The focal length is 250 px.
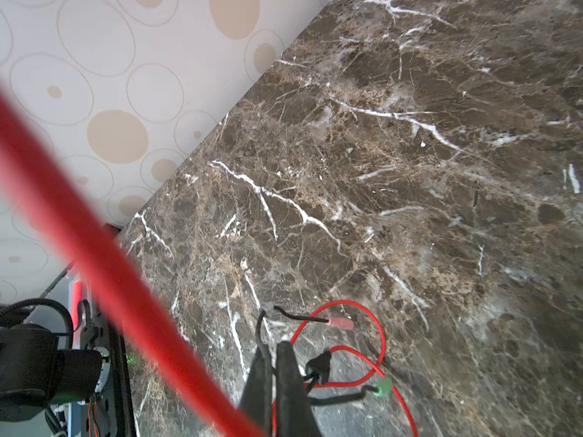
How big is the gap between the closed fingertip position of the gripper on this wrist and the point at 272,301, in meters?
0.202

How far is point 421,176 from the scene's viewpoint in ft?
0.903

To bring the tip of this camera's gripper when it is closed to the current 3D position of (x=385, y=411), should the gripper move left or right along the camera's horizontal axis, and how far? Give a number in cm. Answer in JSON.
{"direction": "right", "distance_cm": 8.4}

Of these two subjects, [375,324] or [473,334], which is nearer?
[473,334]

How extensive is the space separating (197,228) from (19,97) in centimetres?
34.4

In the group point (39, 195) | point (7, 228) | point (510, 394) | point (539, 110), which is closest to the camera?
point (39, 195)

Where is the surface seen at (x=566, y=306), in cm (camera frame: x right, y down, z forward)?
(19.7, 6.0, 19.2)

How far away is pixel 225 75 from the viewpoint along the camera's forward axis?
52.4 centimetres

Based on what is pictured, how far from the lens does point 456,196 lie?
25.1 cm

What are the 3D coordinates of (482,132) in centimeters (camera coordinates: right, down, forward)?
(19.5, -8.4, 26.6)

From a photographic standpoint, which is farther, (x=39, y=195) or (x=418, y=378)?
(x=418, y=378)

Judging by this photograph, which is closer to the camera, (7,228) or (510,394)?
(510,394)

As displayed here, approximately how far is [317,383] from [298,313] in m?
0.063

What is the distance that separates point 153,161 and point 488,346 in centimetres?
61.2

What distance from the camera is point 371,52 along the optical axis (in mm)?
384

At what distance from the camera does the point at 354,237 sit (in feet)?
0.915

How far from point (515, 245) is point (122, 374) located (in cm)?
49.3

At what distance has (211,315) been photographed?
32.1cm

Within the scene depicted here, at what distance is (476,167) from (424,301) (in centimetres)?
13.6

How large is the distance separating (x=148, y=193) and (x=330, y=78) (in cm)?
47.0

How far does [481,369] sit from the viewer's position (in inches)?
7.74

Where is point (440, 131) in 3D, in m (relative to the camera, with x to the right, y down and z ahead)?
(0.166, -0.092, 0.286)

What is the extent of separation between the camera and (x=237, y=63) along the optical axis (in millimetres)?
525

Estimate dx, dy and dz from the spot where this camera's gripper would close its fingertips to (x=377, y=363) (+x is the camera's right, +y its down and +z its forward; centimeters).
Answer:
(8.3, 7.1, 13.0)

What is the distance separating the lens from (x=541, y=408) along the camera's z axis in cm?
17.7

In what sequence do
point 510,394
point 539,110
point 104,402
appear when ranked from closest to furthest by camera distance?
point 510,394 → point 539,110 → point 104,402

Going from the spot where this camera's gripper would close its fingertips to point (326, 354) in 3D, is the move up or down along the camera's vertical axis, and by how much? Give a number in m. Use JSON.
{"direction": "down", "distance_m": 0.075}
